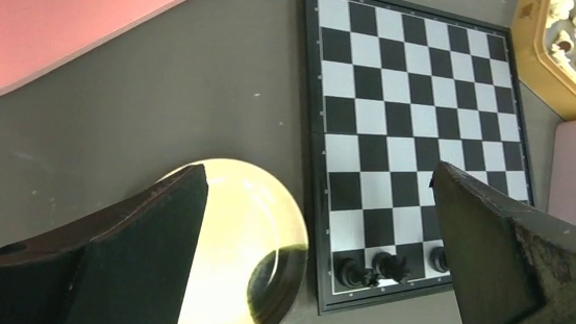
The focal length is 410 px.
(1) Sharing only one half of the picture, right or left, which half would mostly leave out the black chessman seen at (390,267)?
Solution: left
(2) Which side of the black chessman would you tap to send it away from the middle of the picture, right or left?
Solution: left
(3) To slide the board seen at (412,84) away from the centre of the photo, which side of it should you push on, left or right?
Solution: left
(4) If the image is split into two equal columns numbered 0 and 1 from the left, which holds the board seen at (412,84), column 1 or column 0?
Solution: column 1
